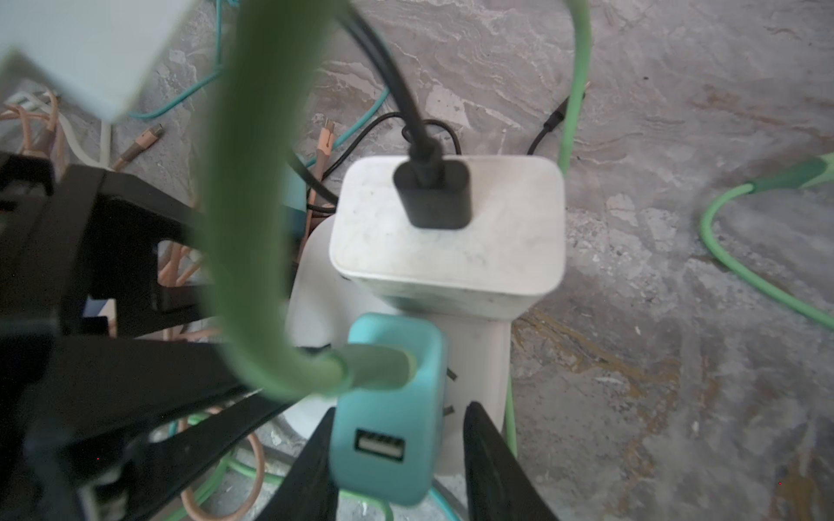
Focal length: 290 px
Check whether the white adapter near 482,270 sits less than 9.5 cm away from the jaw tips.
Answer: yes
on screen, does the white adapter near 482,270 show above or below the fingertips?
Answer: above
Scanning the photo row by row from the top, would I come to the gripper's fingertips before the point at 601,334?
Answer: no
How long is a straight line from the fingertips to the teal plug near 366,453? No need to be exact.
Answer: ~3 cm
